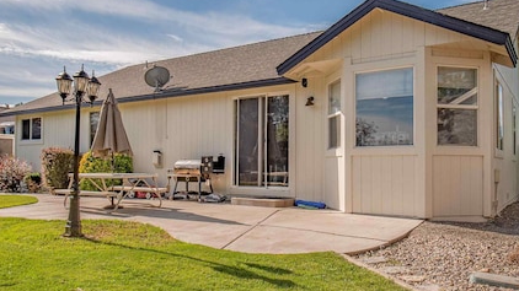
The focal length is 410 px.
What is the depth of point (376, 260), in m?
4.90
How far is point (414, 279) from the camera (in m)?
4.24
